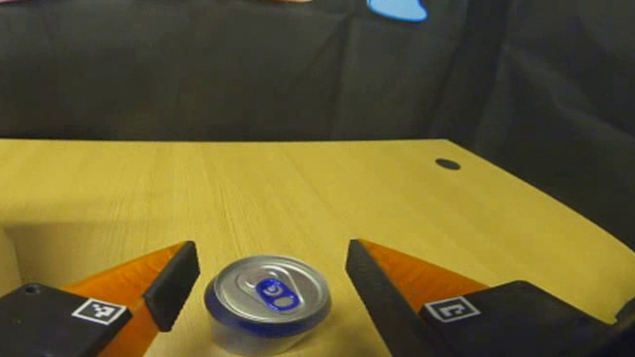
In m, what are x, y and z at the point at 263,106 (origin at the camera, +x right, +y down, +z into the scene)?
(-0.106, -0.161, 0.586)

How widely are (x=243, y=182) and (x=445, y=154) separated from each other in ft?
1.689

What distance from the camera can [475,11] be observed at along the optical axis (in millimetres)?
596

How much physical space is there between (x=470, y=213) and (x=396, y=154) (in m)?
0.252

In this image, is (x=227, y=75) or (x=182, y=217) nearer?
(x=182, y=217)

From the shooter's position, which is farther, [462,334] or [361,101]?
[361,101]

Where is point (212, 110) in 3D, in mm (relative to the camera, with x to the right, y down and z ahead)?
(-203, -147, 552)

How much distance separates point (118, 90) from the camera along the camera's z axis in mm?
458

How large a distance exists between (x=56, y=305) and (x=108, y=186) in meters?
0.376

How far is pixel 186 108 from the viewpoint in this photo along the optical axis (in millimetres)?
530

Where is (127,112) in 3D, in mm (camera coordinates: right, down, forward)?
(-362, -134, 489)

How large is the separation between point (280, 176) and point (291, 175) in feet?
0.065

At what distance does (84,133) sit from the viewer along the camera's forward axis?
0.478m

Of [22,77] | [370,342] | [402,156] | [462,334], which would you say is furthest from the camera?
[402,156]

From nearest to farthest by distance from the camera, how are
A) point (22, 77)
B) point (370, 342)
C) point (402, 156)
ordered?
point (370, 342) → point (22, 77) → point (402, 156)

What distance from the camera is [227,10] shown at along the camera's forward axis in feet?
1.505

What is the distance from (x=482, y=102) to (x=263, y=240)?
717mm

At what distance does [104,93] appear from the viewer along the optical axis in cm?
44.9

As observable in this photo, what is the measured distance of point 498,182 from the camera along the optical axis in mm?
601

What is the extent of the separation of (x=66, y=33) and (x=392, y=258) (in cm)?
61.4

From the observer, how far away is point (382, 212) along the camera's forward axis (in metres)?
0.445

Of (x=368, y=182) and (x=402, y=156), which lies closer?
(x=368, y=182)

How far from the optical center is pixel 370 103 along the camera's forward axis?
645 millimetres
